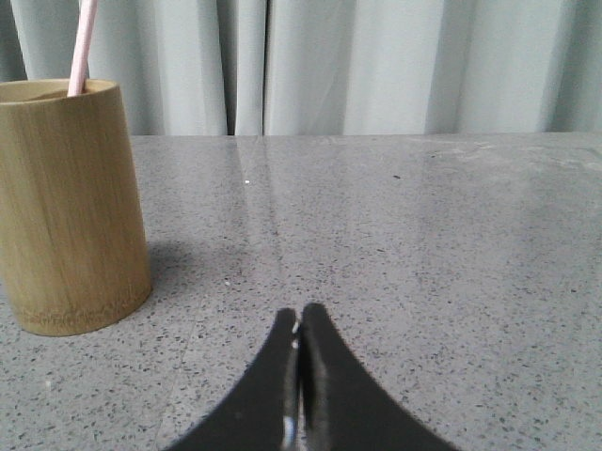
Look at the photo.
nearer of point (227, 319) and point (591, 415) - Point (591, 415)
camera-to-bamboo cup at (71, 201) distance - 0.23 m
estimated depth of point (357, 125) - 0.71 m
point (497, 196) z-depth - 0.45 m
farther one between point (103, 173) and point (111, 432) - Point (103, 173)
point (457, 309) distance to camera - 0.28 m
point (497, 196) to the bamboo cup at (71, 201) straight line - 0.38 m
